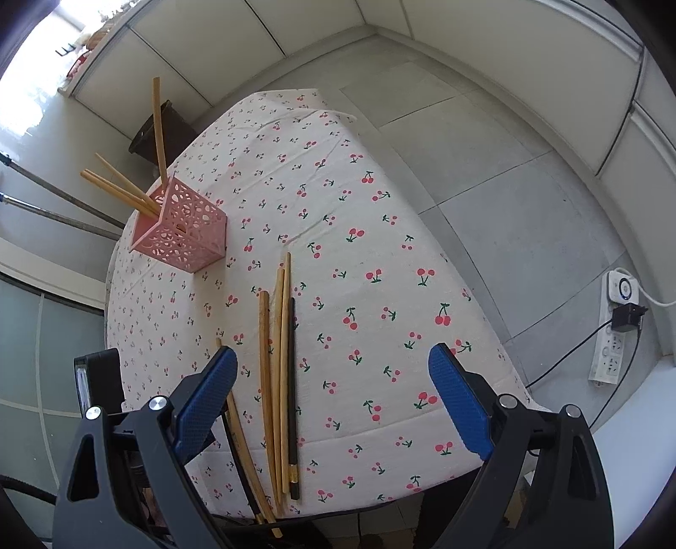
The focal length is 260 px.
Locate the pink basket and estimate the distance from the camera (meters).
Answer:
(186, 237), 0.244 meters

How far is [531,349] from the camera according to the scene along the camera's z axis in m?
0.347

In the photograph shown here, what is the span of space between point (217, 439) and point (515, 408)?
0.291m

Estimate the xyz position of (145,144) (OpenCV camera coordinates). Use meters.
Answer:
(-0.702, -0.505, 0.686)

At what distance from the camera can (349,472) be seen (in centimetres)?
17.6

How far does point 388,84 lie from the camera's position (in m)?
0.657

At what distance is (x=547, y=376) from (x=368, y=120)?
0.748 m

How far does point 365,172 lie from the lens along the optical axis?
0.256 metres

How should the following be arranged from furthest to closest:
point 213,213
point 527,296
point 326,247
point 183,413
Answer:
1. point 527,296
2. point 213,213
3. point 326,247
4. point 183,413

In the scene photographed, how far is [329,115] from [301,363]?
0.321m

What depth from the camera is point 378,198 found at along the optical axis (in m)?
0.240

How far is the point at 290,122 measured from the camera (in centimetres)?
33.5

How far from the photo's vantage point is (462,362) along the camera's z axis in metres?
0.171

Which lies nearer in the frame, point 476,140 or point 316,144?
point 316,144

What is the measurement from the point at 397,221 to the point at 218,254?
20.6cm

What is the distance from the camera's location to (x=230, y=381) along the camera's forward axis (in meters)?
0.098

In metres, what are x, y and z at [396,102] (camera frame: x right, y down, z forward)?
(0.184, -0.513, 0.615)

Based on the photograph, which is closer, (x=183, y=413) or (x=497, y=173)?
(x=183, y=413)
